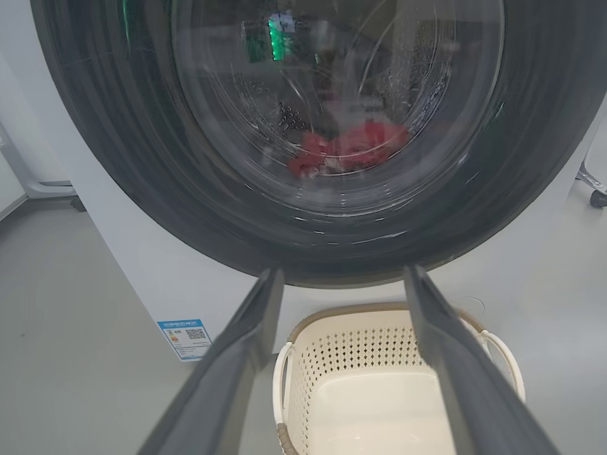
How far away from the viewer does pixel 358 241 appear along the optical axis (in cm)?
33.9

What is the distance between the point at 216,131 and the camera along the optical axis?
32.5cm

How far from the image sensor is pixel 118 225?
1.188ft

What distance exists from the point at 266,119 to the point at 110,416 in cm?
50.3

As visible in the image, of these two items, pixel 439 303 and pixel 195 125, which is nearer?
pixel 439 303

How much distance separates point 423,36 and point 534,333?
1.805 ft

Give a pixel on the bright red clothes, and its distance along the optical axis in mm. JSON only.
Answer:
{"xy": [347, 149], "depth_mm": 399}

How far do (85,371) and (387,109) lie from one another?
0.65m

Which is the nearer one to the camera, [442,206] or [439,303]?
[439,303]

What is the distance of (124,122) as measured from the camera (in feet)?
0.91

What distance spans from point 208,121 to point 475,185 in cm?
27.6

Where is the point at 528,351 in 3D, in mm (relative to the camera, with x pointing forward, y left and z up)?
(495, -405, -224)

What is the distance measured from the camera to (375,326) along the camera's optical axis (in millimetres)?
448

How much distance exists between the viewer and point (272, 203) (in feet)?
1.14

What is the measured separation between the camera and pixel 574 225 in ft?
2.58

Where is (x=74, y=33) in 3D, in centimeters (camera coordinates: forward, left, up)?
(23.3, 16.0, 13.6)

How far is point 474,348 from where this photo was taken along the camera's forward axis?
64mm

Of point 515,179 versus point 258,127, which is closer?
point 515,179
